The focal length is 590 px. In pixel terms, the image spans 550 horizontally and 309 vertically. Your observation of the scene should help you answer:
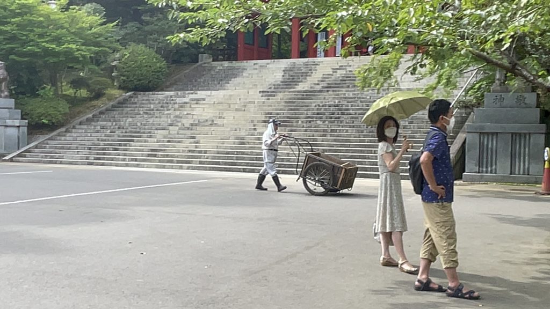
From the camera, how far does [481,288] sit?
5.25m

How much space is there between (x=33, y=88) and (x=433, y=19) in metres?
23.2

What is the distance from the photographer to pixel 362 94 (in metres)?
22.7

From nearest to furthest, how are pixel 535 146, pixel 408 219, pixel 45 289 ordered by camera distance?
pixel 45 289
pixel 408 219
pixel 535 146

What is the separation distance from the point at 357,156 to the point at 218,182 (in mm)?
4742

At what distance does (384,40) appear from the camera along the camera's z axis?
23.1ft

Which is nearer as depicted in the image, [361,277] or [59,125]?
[361,277]

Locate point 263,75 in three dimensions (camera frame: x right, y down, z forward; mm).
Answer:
(-567, -3892, 29016)

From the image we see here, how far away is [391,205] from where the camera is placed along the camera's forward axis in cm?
605

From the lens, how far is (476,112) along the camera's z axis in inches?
615

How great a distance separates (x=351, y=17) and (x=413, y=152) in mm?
11612

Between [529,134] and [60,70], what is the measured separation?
64.9 feet

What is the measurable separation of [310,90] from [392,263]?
18.5m

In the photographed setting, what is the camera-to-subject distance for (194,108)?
23906 millimetres

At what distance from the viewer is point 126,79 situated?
27.3m

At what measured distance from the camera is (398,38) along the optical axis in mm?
6832

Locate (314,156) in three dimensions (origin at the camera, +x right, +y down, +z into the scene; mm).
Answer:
(817, 39, 12219)

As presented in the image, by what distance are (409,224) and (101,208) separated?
497 centimetres

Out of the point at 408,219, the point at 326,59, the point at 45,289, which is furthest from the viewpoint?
the point at 326,59

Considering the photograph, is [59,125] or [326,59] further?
[326,59]

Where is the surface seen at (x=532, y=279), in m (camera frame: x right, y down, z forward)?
(2.44, 1.18, 5.60)

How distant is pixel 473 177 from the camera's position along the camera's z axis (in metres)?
15.2

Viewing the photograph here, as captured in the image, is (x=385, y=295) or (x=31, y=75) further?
(x=31, y=75)
